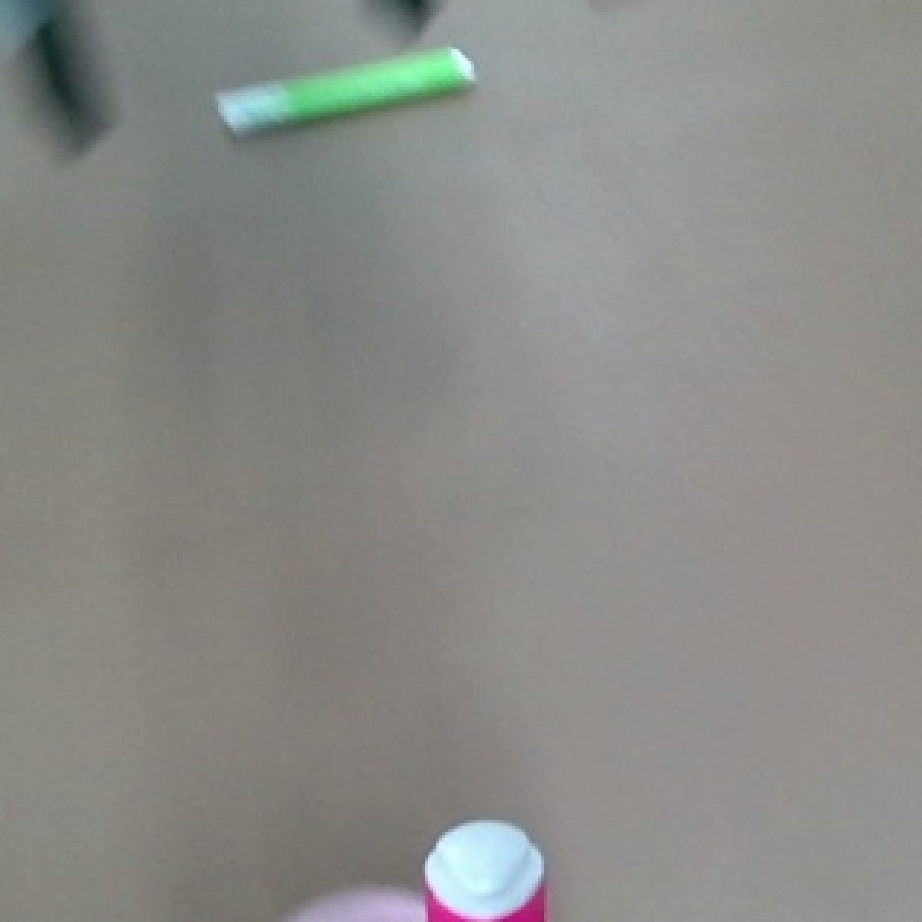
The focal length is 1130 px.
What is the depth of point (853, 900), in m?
0.418
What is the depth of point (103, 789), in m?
0.449
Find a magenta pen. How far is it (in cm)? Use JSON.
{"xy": [487, 900], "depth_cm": 14.3}
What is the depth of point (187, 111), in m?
0.602
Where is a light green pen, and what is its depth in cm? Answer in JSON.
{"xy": [440, 71], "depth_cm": 59.6}
